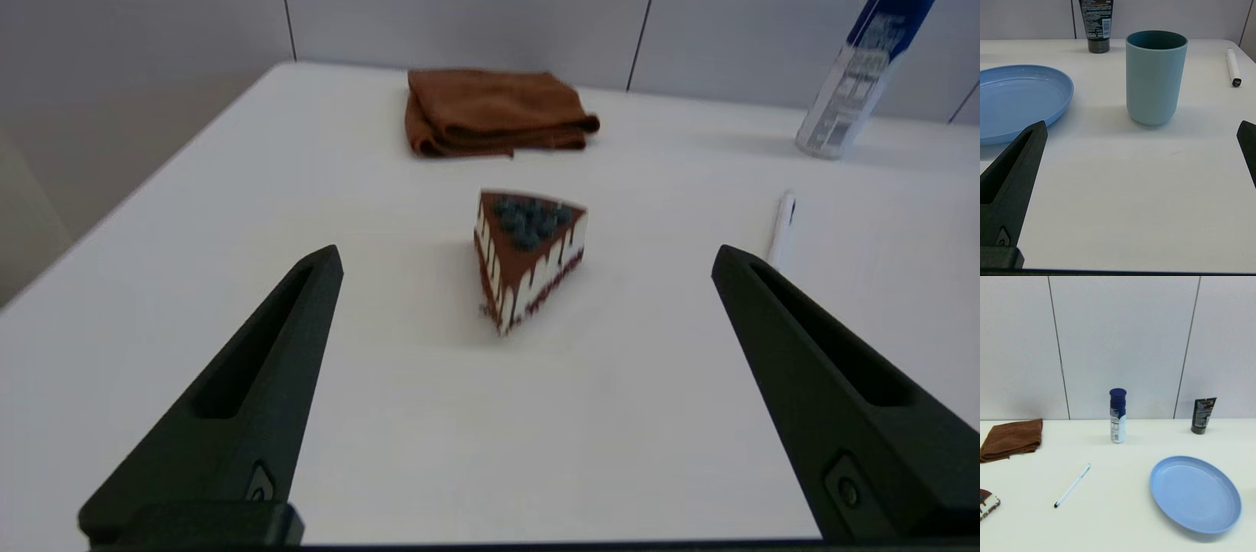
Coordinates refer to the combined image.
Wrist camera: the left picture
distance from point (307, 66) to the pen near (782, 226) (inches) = 20.7
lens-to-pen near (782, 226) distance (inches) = 15.4
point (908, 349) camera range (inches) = 11.9
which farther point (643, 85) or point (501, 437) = point (643, 85)
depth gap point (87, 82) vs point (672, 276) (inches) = 11.3
